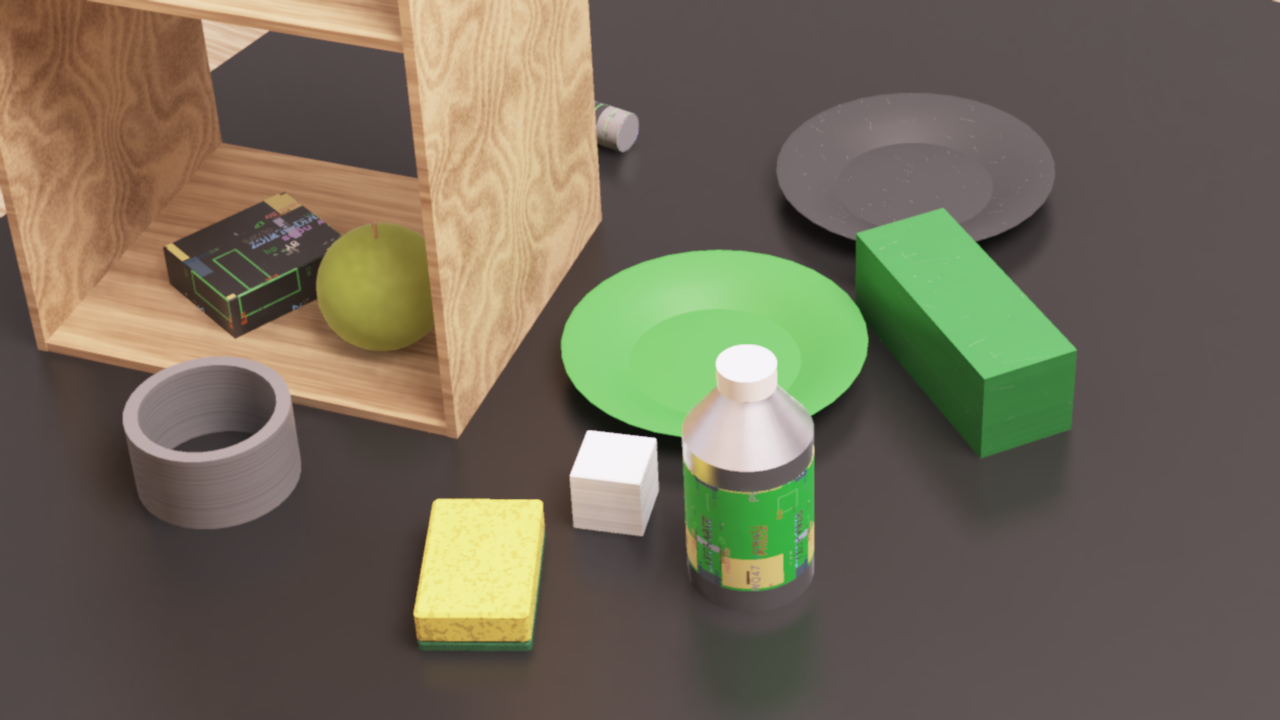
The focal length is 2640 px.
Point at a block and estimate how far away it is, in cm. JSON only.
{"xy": [965, 332], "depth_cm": 145.6}
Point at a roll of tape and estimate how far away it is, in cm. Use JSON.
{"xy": [204, 410], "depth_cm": 149.3}
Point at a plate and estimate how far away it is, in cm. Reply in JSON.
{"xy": [915, 164], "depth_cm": 168.0}
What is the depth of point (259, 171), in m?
1.701
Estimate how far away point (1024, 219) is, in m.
1.603
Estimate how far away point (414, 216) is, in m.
1.654
